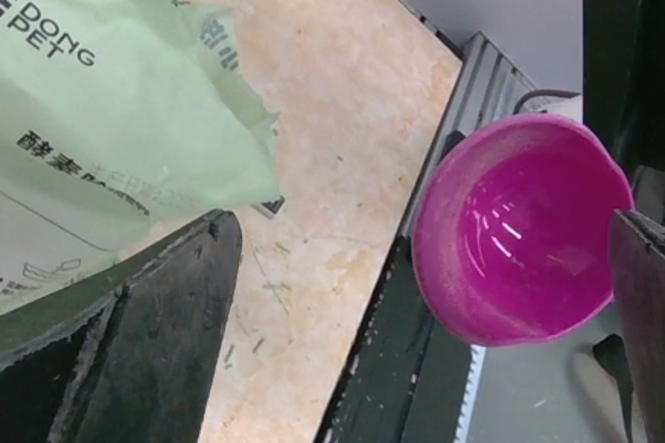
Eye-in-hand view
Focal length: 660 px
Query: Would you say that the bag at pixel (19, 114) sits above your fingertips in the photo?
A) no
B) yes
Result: B
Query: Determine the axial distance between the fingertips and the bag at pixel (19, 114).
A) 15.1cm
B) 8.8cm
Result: B
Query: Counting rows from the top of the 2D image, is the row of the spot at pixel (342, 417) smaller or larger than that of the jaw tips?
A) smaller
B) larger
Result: B
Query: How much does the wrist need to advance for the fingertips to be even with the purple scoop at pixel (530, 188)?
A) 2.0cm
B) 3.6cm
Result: B
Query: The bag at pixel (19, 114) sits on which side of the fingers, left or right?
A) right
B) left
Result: B
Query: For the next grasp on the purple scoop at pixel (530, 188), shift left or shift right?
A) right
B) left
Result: A
